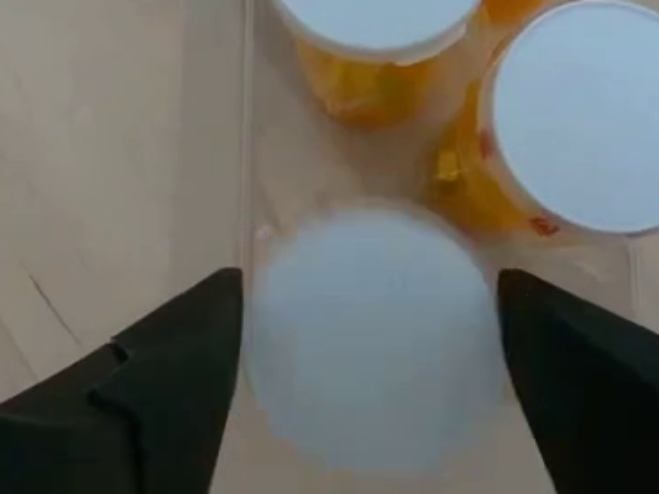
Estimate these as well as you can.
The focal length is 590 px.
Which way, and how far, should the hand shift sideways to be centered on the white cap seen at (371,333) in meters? 0.003 to the left
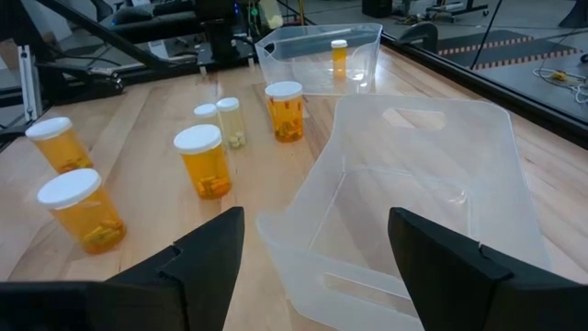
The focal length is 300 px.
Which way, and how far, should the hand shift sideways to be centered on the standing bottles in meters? 0.093 to the left
